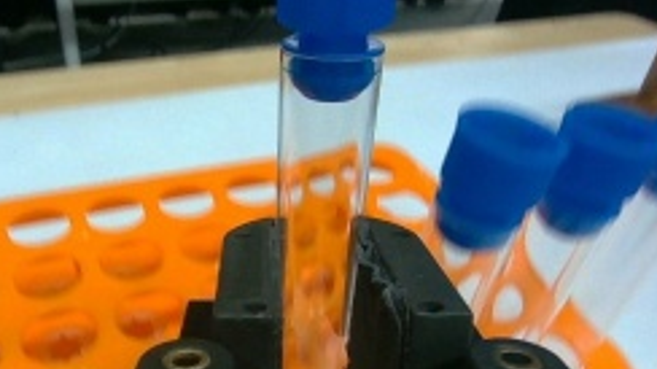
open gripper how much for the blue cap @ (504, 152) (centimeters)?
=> 1.5
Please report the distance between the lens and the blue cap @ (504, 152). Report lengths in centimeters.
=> 8.2
